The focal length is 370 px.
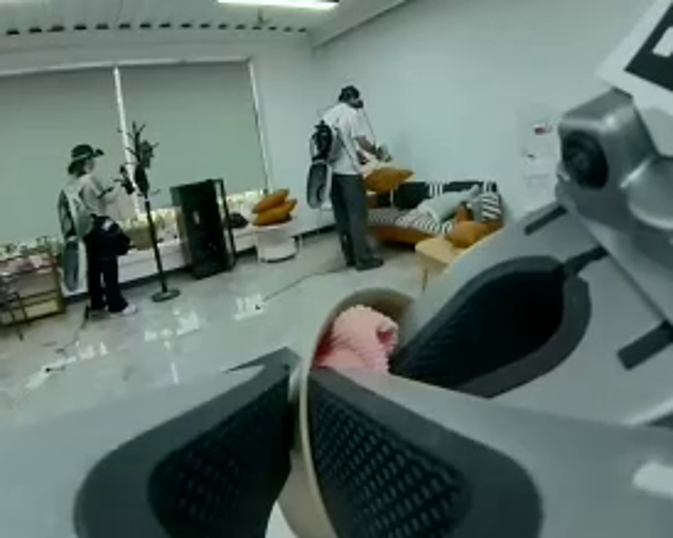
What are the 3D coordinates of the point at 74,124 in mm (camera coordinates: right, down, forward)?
(-2917, -1505, 3315)

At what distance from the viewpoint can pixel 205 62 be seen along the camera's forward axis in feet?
13.174

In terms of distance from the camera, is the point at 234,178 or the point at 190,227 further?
the point at 234,178

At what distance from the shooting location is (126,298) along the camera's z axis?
354.7cm

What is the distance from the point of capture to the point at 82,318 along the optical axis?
122.67 inches

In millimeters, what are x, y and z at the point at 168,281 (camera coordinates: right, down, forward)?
(-1895, 192, 4012)

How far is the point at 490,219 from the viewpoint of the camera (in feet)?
11.120

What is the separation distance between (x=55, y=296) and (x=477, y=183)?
445.4 cm

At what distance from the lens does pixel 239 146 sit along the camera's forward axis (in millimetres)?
4520

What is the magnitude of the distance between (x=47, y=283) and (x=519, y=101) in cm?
500.7

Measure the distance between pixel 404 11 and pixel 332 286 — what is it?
3.158m

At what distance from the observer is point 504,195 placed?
350.4cm

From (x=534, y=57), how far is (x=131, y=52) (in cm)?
424.6

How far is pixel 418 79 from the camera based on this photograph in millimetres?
3768

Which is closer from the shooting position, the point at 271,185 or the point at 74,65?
the point at 74,65

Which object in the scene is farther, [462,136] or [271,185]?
[271,185]

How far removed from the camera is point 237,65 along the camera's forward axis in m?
4.263
